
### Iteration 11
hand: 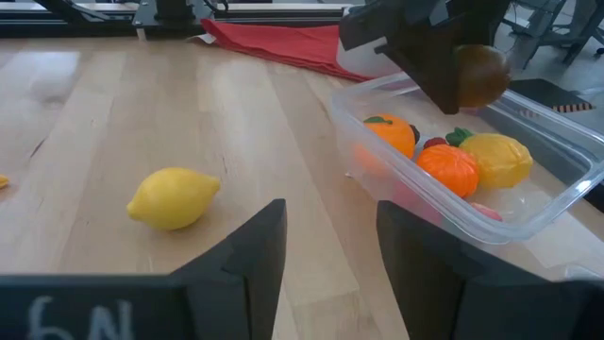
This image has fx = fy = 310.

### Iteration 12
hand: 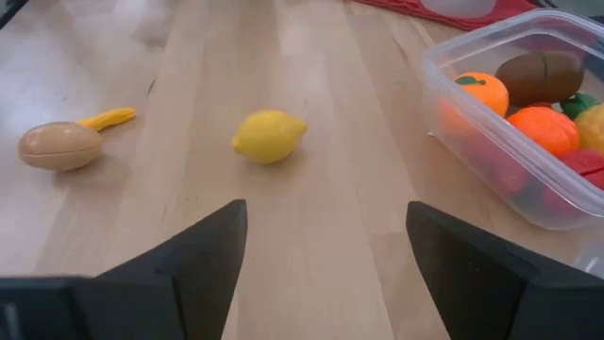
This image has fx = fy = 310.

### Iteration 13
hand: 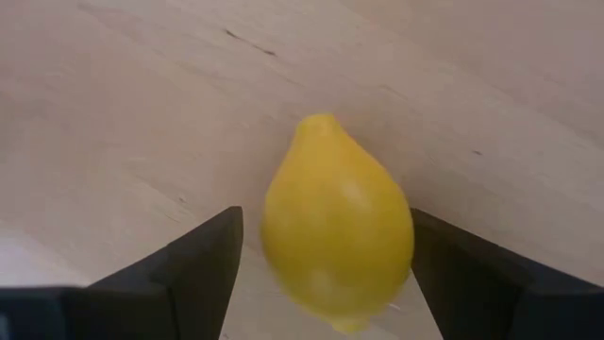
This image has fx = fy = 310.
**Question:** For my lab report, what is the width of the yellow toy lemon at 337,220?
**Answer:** roughly 47 mm

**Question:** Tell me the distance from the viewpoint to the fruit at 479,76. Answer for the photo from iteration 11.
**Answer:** 235 mm or so.

